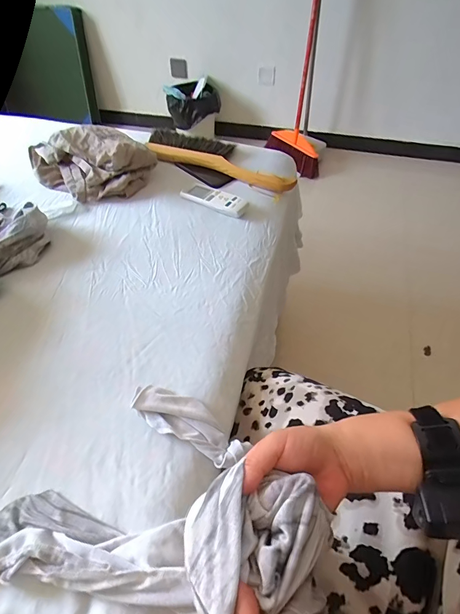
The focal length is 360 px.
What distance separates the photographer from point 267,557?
10.06 inches

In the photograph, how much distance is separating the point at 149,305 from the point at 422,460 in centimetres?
44.0

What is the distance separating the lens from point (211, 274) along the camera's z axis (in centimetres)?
64.5

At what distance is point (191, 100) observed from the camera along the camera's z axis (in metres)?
2.09

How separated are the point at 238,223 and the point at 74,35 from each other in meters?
2.06

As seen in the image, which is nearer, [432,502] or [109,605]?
[432,502]

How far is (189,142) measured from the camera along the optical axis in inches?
36.31

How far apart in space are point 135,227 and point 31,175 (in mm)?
347

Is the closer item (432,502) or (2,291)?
(432,502)

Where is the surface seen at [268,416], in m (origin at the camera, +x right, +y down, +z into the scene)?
(0.055, 0.157, 0.513)

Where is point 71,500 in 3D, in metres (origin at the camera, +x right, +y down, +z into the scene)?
(-0.182, 0.221, 0.409)

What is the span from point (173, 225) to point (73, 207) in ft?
0.75

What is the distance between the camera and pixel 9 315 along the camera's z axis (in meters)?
0.58

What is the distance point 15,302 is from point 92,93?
7.435 ft

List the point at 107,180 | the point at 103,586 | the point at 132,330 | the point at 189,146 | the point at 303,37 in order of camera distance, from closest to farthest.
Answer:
the point at 103,586 → the point at 132,330 → the point at 107,180 → the point at 189,146 → the point at 303,37

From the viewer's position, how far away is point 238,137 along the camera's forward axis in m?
2.52

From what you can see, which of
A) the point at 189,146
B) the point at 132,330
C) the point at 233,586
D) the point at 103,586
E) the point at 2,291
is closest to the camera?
the point at 233,586

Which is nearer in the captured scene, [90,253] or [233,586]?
[233,586]

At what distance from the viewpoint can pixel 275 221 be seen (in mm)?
781

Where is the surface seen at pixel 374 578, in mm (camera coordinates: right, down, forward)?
(144, 269, 356)

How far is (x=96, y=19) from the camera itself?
2082 millimetres

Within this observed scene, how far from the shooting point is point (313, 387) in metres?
0.53

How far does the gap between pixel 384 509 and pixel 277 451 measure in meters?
0.19
